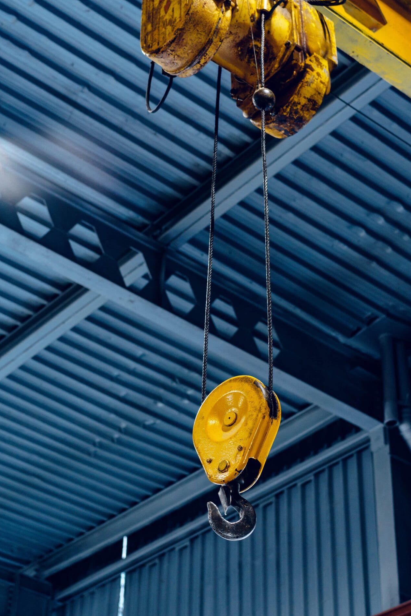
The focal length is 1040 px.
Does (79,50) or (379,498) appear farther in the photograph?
(379,498)

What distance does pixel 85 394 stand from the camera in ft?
36.1

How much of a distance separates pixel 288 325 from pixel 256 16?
5.18 meters

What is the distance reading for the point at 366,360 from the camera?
1023 cm

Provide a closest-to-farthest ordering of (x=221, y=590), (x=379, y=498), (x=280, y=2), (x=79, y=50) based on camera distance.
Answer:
(x=280, y=2), (x=79, y=50), (x=379, y=498), (x=221, y=590)

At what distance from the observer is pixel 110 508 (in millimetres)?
12671

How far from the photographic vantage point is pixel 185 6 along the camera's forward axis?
4210 millimetres

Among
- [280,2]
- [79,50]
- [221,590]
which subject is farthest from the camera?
[221,590]

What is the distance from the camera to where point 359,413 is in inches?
378

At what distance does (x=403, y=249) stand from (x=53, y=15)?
3.59 metres

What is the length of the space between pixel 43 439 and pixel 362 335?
12.8ft

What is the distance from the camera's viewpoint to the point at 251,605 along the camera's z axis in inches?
420

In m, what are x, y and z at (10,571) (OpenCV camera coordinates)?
(-2.53, 3.42, 13.52)

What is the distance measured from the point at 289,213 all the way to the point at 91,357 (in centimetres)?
283

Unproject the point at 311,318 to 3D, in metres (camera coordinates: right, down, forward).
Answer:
(1.01, 0.10, 9.88)

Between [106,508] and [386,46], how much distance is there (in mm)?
8157

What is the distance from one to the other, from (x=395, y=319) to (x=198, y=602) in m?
3.95

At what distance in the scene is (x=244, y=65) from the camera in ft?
15.1

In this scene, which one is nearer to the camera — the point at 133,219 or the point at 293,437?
the point at 133,219

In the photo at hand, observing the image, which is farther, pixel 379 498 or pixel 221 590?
pixel 221 590

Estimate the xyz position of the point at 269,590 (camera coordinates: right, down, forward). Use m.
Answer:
(0.65, 2.86, 10.53)

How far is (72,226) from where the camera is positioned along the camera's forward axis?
27.9 feet

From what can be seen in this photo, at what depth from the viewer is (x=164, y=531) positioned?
1232 cm
